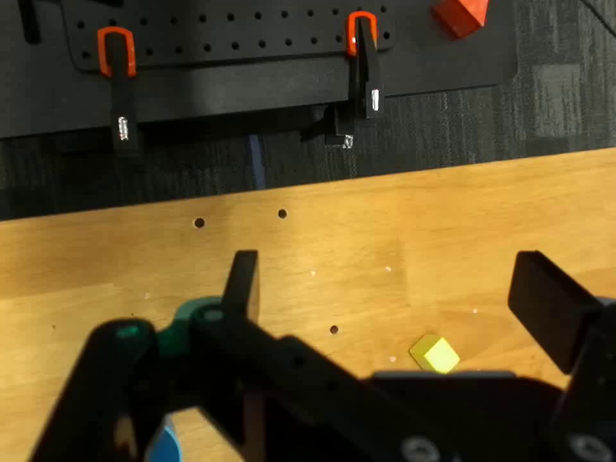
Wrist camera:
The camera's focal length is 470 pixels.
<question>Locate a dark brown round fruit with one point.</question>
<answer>not visible</answer>
<question>Report the depth value at the point at (x=533, y=129). Answer in cm. A rough figure will do. Just the number.</question>
<answer>149</answer>
<question>Find any block. Give the pixel, then the depth in cm.</question>
<answer>(x=436, y=354), 51 cm</answer>
<question>How far is the black bench at (x=251, y=89) from the point at (x=157, y=79)? Answer in cm. A rough figure will do. Just the number.</question>
<answer>9</answer>
